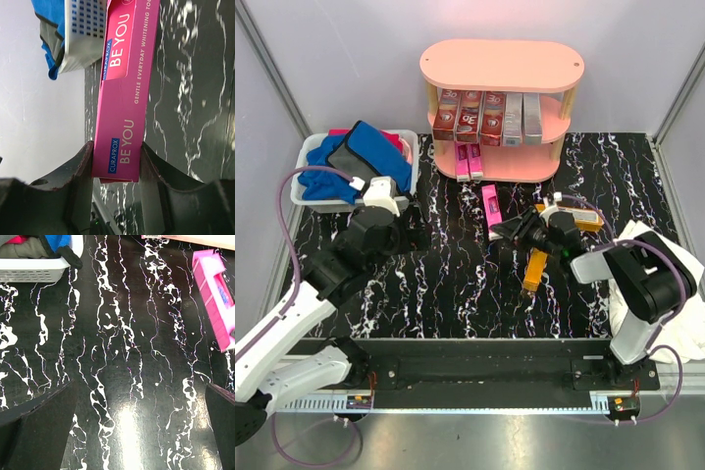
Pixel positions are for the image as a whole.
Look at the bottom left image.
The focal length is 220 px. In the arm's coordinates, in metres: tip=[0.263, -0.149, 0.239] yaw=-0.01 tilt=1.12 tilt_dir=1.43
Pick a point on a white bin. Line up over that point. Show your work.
White bin: at (14, 274)
Where the gripper would land: (107, 403)
Gap right in the image ≈ -0.150 m
Gap up in the image ≈ 0.179 m
Image right, in the arm's axes = (cos(yaw), sin(yaw)) = (cos(-0.01), sin(-0.01)) = (1.000, -0.010)
Image up, in the arm's axes = (-sin(yaw), cos(yaw)) = (0.010, 1.000)
Move = gap right · image right + gap up · image up = -0.150 · (1.000, -0.010) + 0.179 · (0.010, 1.000) = (-0.148, 0.180) m
Goal = tip + move = (0.263, -0.149) + (-0.148, 0.180) = (0.115, 0.031) m
Length of the move = √((-0.148)² + 0.180²) = 0.233 m
Lined up already (within 0.02 m)? 0.233 ≥ 0.02, so no
